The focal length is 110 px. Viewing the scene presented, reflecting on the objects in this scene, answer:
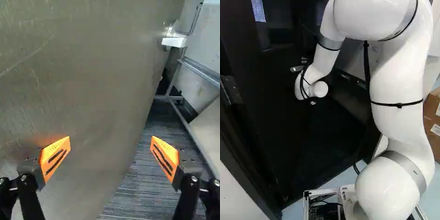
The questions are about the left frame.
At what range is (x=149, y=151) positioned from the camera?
43.99 inches

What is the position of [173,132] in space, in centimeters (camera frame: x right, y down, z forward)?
(78.0, 27.3, 133.8)

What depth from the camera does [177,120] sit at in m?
1.502

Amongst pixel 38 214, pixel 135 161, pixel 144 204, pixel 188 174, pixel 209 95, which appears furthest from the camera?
pixel 209 95

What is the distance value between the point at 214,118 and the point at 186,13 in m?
2.024

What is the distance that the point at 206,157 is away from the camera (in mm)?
1024

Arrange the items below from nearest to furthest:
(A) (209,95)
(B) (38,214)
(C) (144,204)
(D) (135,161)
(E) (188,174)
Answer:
(B) (38,214) < (E) (188,174) < (C) (144,204) < (D) (135,161) < (A) (209,95)

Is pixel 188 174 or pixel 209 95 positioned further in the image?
pixel 209 95

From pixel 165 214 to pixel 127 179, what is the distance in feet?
1.077

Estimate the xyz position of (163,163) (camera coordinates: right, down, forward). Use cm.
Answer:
(6.9, 6.9, 13.9)

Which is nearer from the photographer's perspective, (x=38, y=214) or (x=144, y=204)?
(x=38, y=214)

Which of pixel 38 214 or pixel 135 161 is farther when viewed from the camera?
pixel 135 161

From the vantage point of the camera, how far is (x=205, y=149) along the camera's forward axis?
3.592ft

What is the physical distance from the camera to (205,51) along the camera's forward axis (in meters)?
1.092

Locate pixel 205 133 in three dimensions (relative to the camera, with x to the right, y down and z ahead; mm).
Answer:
(994, 247, 1137)

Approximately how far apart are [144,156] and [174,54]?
7.308 ft

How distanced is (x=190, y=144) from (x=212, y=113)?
0.385 m

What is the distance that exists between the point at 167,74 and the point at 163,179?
2321 mm

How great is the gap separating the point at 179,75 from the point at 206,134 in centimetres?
129.3

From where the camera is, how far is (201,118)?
4.083 ft

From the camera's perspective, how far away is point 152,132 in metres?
1.326

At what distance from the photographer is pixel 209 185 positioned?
0.320ft

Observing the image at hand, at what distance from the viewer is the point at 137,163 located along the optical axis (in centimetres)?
101.7
